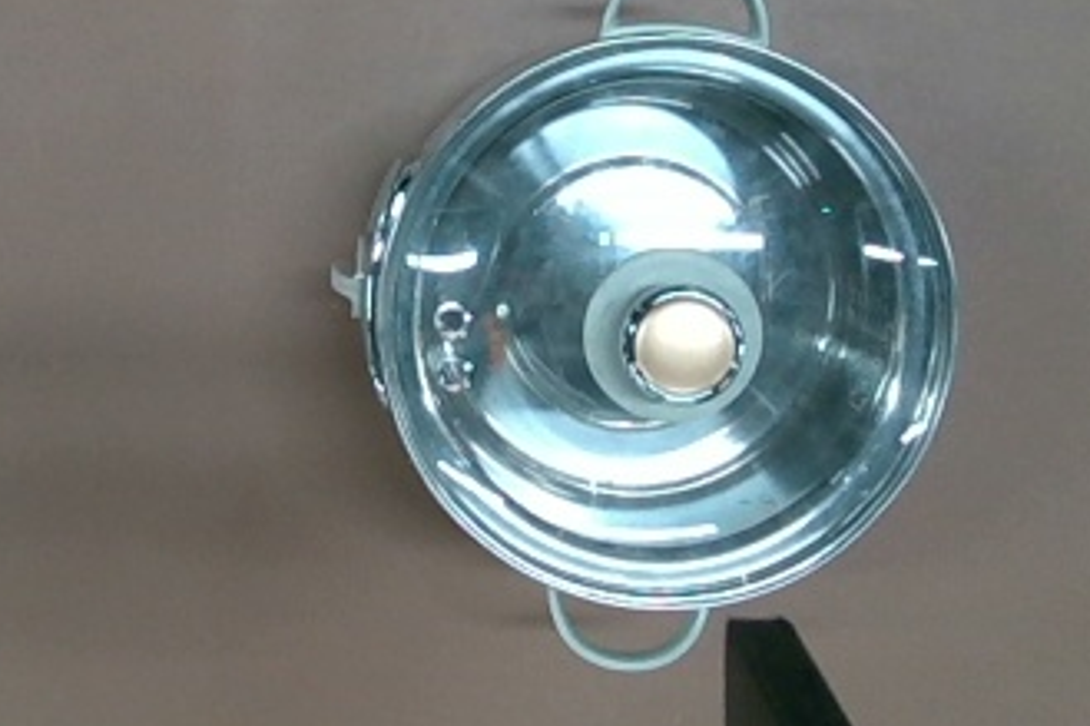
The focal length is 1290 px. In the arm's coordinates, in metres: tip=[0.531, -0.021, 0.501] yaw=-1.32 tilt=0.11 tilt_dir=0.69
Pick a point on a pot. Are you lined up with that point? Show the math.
Pot: pixel (680, 343)
Where the gripper would land: (439, 307)
Offset right in the picture ≈ 0.093 m
Offset up in the picture ≈ -0.009 m
Picture right, in the arm's axes = (cos(yaw), sin(yaw)) = (cos(-1.32), sin(-1.32)) = (0.248, -0.969)
Picture up, in the arm's axes = (-sin(yaw), cos(yaw)) = (0.969, 0.248)
Move = offset right · picture right + offset up · picture up = 0.093 · (0.248, -0.969) + (-0.009) · (0.969, 0.248) = (0.014, -0.092) m
New position = tip + move = (0.531, -0.021) + (0.014, -0.092) = (0.545, -0.113) m
Distance to move = √(0.014² + (-0.092)²) = 0.093 m
Lined up (within 0.02 m)? 0.093 ≥ 0.02, so no
